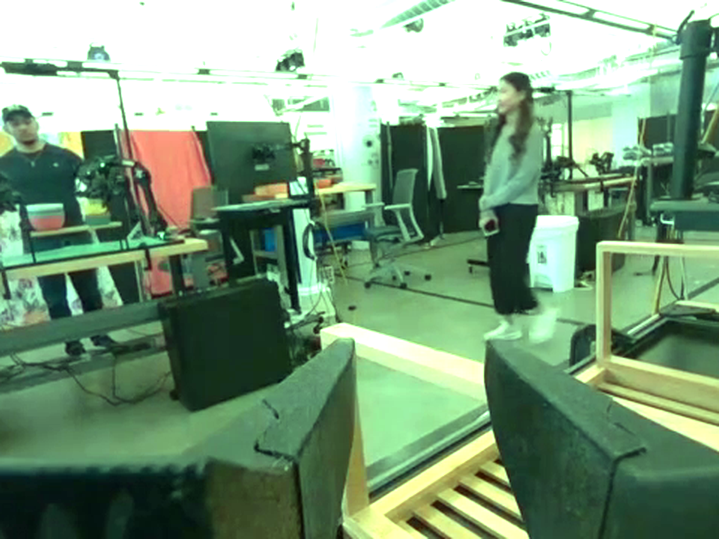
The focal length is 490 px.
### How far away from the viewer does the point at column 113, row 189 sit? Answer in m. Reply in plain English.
The depth is 2.48m.

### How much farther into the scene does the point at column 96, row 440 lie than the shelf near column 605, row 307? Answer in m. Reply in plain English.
The point at column 96, row 440 is 1.75m farther back.

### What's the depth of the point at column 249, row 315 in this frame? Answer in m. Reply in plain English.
I'd estimate 2.68m.

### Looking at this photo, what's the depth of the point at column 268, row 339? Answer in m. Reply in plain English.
Somewhere near 2.76m.

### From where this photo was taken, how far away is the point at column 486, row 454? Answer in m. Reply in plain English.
0.44m or so.

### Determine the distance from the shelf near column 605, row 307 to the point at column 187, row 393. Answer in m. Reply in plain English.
Straight line: 2.37m.

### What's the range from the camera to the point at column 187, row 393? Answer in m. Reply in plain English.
2.53m, roughly.

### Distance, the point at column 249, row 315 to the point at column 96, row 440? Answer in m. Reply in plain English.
About 0.93m.

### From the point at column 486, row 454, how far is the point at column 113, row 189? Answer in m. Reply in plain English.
That's roughly 2.51m.

